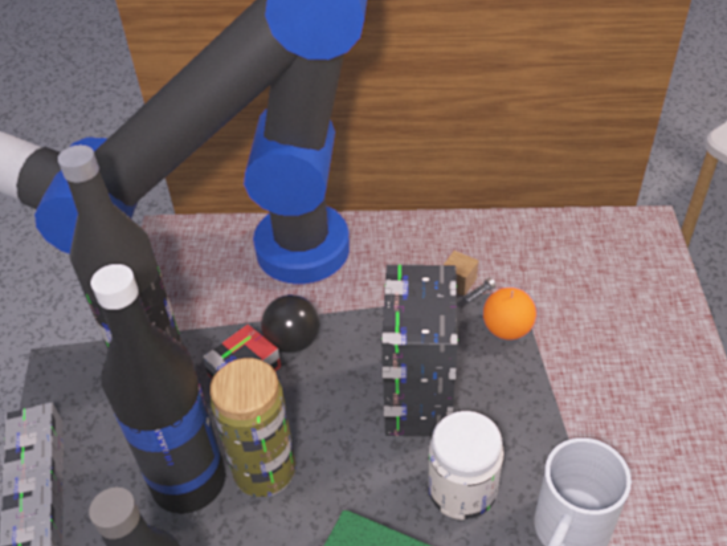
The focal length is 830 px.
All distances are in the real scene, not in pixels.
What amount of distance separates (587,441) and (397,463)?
0.202 meters

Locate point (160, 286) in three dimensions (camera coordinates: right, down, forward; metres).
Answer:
(-0.207, 0.014, 0.865)

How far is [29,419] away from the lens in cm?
87.4

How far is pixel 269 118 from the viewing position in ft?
2.956

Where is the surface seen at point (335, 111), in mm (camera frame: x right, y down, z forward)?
(-39, -229, 1185)

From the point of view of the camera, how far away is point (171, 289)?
3.411 ft

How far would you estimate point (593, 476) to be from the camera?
2.611 ft

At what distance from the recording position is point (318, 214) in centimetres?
99.7

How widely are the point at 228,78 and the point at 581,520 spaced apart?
529 millimetres

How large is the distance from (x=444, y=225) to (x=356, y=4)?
402 millimetres

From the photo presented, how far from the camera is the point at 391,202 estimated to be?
1310mm

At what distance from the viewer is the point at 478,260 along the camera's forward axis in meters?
1.006

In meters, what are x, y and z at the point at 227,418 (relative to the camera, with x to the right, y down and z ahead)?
(-0.120, 0.128, 0.746)

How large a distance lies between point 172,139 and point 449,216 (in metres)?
0.404

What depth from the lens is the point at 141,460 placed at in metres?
0.771

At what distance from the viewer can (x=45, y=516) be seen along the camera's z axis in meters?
0.799
